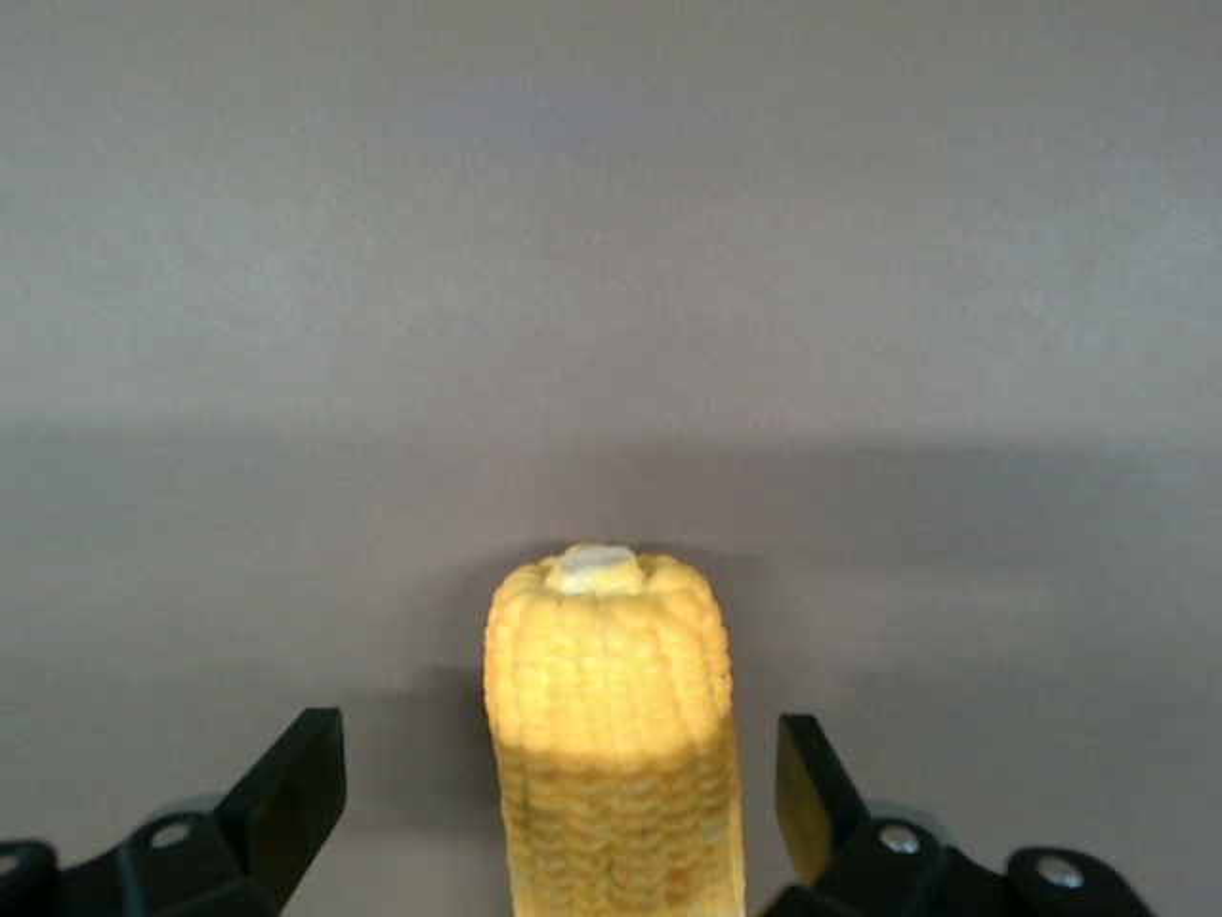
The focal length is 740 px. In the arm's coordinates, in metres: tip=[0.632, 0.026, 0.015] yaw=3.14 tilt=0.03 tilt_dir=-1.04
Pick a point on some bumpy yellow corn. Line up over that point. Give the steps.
Bumpy yellow corn: at (611, 746)
Going straight down, the gripper lands at: (567, 730)
Error right in the picture ≈ 0.010 m
Error up in the picture ≈ 0.009 m, after correcting for the viewing angle (in raw pixels, the point is below the landing spot)
Picture right, in the arm's axes = (cos(yaw), sin(yaw)) = (cos(3.14), sin(3.14)) = (-1.000, 0.002)
Picture up, in the arm's axes = (-sin(yaw), cos(yaw)) = (-0.002, -1.000)
Move = error right * picture right + error up * picture up = 0.010 * (-1.000, 0.002) + 0.009 * (-0.002, -1.000) = (-0.010, -0.009) m
Goal = tip + move = (0.632, 0.026) + (-0.010, -0.009) = (0.622, 0.017) m
Length of the move = sqrt((-0.010)^2 + (-0.009)^2) = 0.013 m
Lined up to begin with (within 0.02 m)? 0.013 < 0.02, so yes
